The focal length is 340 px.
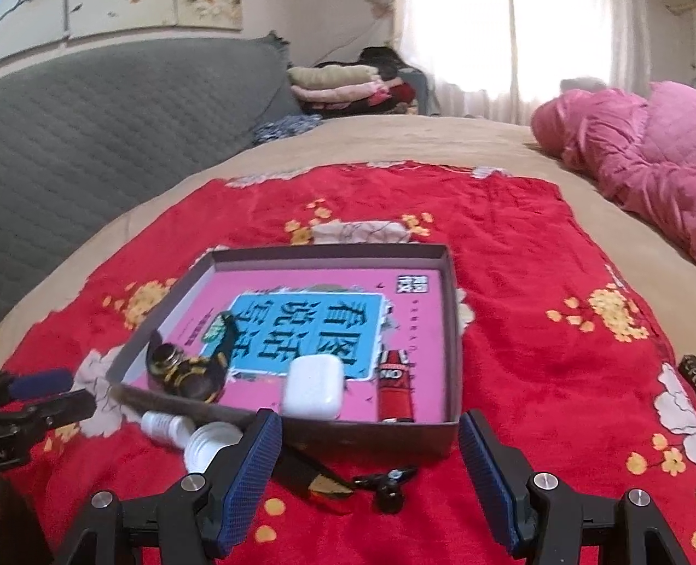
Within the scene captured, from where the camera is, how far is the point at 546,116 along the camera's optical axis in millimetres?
854

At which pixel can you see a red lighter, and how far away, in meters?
(396, 385), 0.232 meters

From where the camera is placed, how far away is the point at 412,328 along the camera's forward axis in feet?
0.973

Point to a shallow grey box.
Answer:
(452, 334)

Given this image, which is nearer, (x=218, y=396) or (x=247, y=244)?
(x=218, y=396)

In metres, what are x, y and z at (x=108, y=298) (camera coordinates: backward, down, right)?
(-0.414, 0.011, -0.360)

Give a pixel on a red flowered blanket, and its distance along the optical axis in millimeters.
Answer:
[532,291], 331 millimeters

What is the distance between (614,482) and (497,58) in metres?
2.882

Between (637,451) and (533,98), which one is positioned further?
(533,98)

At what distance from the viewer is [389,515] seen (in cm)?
16.7

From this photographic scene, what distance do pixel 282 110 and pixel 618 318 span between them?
1.789 m

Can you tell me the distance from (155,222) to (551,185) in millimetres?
816

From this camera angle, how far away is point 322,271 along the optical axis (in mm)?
395

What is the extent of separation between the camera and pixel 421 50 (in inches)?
89.13

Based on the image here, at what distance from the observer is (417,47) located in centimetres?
226.0

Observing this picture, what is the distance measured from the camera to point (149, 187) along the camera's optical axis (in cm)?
89.6

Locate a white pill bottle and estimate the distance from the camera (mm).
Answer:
(162, 426), 219 mm

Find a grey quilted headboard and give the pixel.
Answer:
(77, 137)

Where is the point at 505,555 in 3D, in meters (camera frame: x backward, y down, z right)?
(-0.125, 0.149, 0.086)

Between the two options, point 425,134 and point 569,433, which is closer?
point 569,433

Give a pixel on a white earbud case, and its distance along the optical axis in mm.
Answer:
(314, 385), 229 mm

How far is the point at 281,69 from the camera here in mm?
1629

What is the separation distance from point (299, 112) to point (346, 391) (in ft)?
6.389
